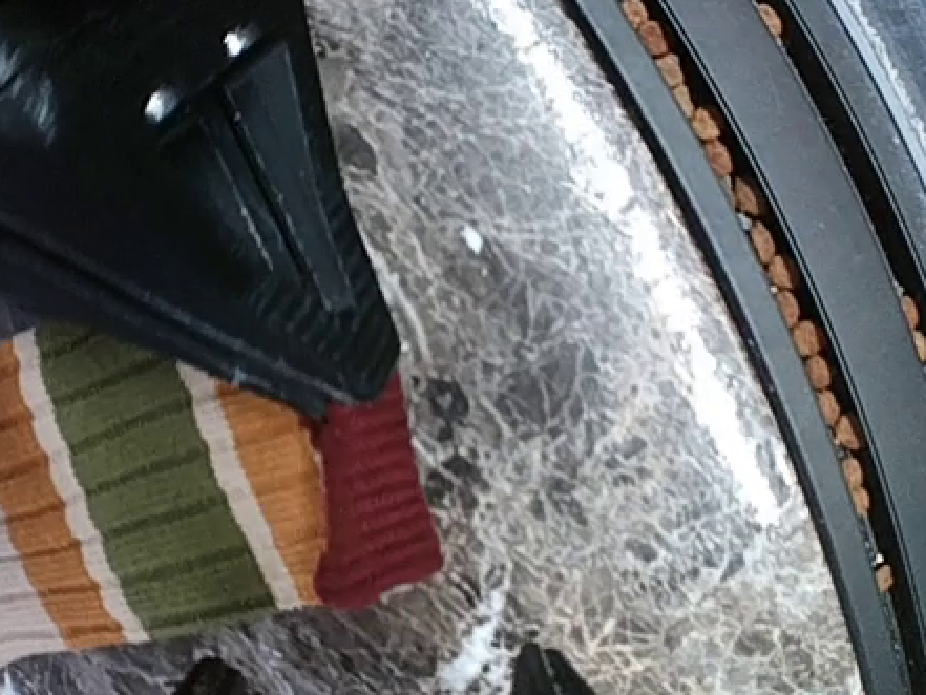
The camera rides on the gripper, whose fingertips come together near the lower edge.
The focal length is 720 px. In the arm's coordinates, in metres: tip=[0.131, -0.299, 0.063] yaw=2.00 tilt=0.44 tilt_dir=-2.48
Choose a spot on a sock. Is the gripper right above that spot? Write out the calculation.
Sock: pixel (68, 492)
Going straight down, the gripper lands at: (399, 598)
Error right in the image ~ -0.077 m
Error up in the image ~ 0.013 m
Image right, in the arm's axes = (cos(yaw), sin(yaw)) = (cos(2.00), sin(2.00)) = (-0.416, 0.909)
Image up, in the arm's axes = (-sin(yaw), cos(yaw)) = (-0.909, -0.416)
Move = error right * image right + error up * image up = -0.077 * (-0.416, 0.909) + 0.013 * (-0.909, -0.416) = (0.020, -0.075) m
Target = tip + move = (0.131, -0.299) + (0.020, -0.075) = (0.151, -0.374) m
Distance to move = sqrt(0.020**2 + (-0.075)**2) = 0.078 m
Lined up (within 0.02 m)? 0.078 >= 0.02, so no
